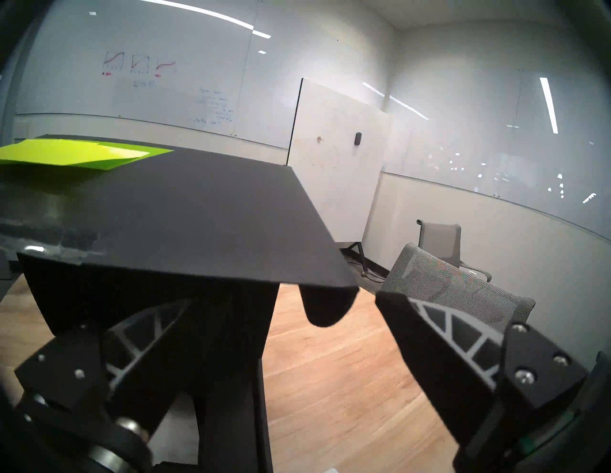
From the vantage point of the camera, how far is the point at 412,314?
0.272 ft

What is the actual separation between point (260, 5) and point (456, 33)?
2013 mm

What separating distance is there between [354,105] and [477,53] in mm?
1378

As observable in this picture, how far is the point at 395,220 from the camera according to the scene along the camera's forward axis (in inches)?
104.35

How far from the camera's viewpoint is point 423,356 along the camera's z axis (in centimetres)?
7.5

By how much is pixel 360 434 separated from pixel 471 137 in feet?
8.262

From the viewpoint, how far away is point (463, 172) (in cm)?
203.6

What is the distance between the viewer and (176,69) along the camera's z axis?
1.533m

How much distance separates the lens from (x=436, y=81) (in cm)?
219.0

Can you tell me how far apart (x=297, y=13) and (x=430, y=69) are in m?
1.522

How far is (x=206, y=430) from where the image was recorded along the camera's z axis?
0.162 m

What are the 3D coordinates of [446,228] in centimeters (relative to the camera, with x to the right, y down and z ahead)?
(97.2, -0.7, 148.6)

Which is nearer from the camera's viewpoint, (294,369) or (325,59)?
(294,369)

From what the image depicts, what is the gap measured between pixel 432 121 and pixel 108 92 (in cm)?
289.9

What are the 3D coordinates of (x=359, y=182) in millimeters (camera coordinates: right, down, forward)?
(627, -521, 2496)

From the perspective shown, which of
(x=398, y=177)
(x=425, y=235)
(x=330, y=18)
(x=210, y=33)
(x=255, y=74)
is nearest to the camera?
(x=425, y=235)

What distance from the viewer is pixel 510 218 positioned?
1.696 m

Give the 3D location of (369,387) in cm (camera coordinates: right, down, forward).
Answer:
(12.7, 29.7, 40.2)

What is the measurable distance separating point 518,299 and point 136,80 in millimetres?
2367

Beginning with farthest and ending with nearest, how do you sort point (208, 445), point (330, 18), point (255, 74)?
point (330, 18) → point (255, 74) → point (208, 445)

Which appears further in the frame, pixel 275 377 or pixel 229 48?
pixel 229 48

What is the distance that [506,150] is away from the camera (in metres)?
1.708

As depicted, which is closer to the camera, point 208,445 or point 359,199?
point 208,445
